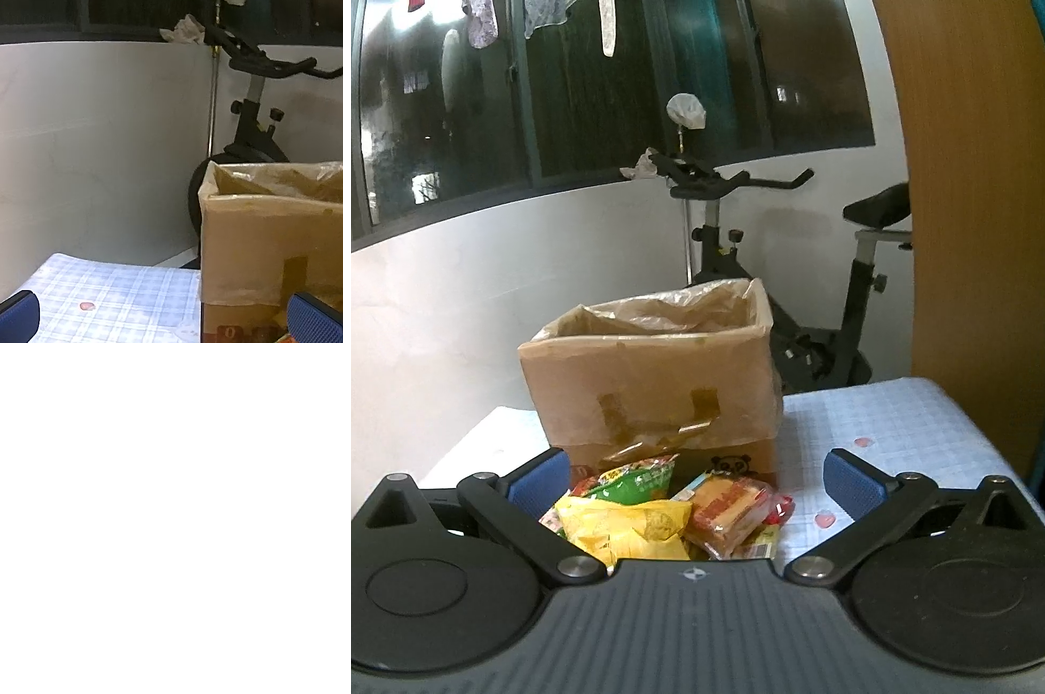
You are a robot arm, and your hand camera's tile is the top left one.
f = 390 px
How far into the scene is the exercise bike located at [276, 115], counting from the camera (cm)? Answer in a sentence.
The range from the camera to the exercise bike located at [276, 115] is 130.6 centimetres.
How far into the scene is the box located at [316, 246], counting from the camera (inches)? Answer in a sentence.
Looking through the camera, the box located at [316, 246] is about 15.7 inches away.
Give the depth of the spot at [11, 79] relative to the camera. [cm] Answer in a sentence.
The spot at [11, 79] is at a depth of 108.1 centimetres.
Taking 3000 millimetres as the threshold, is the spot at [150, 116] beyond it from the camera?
no
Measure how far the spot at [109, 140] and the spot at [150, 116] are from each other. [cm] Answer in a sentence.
The spot at [109, 140] and the spot at [150, 116] are 22.3 centimetres apart.
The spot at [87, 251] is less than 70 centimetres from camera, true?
no
